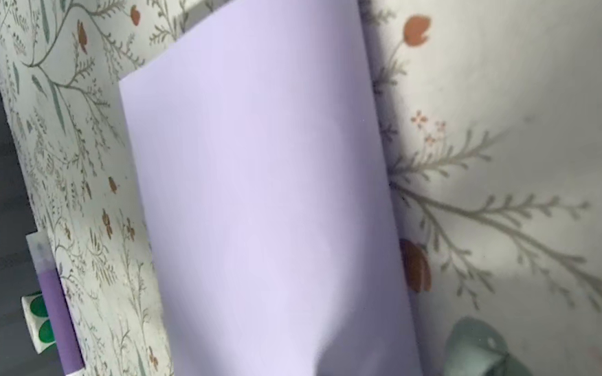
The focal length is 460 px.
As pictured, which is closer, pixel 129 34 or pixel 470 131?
pixel 470 131

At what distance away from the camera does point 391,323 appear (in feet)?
0.314

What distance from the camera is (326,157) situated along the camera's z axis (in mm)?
94

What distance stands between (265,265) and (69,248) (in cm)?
35.8

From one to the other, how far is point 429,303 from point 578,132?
50 millimetres

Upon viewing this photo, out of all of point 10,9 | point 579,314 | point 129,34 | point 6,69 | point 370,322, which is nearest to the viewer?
point 579,314

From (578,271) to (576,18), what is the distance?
0.126 feet

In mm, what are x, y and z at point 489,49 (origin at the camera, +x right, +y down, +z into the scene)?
(33, -22, 74)

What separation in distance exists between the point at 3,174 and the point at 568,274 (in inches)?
25.19

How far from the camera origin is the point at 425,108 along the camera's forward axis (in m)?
0.088

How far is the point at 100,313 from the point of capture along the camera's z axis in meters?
0.388

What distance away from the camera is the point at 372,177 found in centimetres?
9.4

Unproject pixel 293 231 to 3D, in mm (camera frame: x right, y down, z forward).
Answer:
(-1, 9, 105)

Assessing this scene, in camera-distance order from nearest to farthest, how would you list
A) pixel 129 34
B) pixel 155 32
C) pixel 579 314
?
pixel 579 314
pixel 155 32
pixel 129 34

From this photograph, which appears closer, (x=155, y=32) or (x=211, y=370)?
(x=211, y=370)

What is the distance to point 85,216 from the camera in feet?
1.167

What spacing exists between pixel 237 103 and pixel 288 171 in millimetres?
21

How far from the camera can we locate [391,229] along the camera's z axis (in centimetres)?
9.7

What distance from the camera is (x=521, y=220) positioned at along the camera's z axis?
77mm

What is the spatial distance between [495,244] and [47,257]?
19.49 inches

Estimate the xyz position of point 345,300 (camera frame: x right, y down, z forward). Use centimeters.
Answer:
(1.0, 2.1, 9.8)

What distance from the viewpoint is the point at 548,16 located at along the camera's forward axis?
64 millimetres

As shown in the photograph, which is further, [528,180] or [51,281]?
[51,281]
